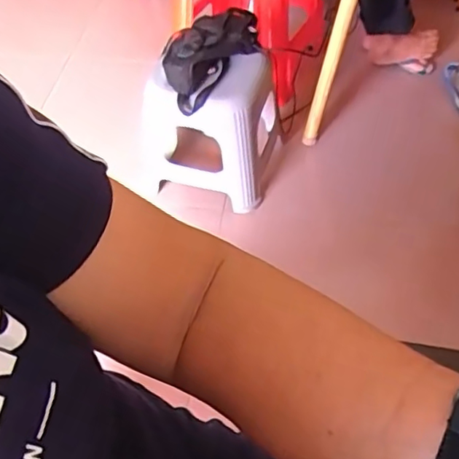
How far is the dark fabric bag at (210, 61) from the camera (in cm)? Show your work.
Edge pixels: (170, 87), (252, 12)
True span ≈ 24.8 cm
Span in the image = √((252 - 170)² + (87 - 12)²) = 111 px
Focal length ≈ 560 px
Depth = focal length × true span / span in the image = 560 × 24.8 / 111 = 125.1 cm
